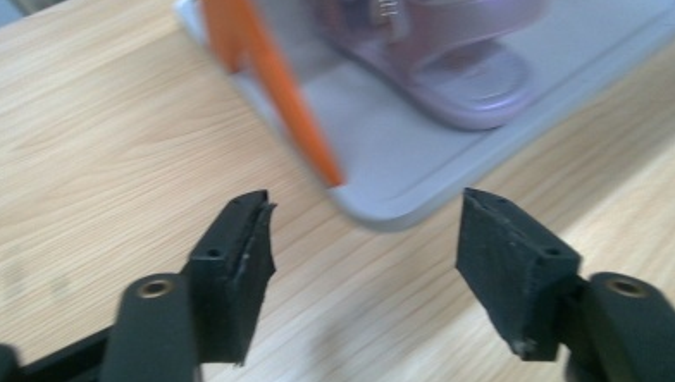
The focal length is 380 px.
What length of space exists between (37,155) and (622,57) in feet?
1.101

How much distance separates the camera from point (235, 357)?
0.242 ft

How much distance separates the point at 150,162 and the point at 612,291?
0.211 m

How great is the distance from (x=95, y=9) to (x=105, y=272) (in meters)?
0.269

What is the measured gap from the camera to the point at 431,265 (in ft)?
0.509

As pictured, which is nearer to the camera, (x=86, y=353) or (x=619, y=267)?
(x=86, y=353)

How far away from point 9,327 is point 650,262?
0.270 m

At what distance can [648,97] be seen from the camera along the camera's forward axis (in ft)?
0.627

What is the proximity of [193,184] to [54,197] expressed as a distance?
83 millimetres

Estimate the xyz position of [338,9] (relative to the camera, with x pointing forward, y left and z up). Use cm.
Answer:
(21.7, 0.0, 10.5)

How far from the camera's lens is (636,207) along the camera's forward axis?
159 millimetres

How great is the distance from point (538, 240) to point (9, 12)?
1523 mm

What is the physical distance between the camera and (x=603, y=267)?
0.482 feet

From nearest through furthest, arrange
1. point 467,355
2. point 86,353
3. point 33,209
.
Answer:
point 86,353 → point 467,355 → point 33,209

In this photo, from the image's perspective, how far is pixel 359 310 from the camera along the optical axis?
0.148m

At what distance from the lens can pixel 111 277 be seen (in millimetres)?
170

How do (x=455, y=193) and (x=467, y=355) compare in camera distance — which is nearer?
(x=467, y=355)

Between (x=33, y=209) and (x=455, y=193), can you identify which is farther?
(x=33, y=209)

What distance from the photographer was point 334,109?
201mm

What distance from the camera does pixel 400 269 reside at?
15.6 cm

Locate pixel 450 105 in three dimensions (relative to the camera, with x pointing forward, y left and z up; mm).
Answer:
(174, -52, 39)

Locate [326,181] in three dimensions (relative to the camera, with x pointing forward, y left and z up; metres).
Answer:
(0.167, 0.005, 0.004)

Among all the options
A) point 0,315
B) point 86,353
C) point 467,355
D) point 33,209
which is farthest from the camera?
point 33,209
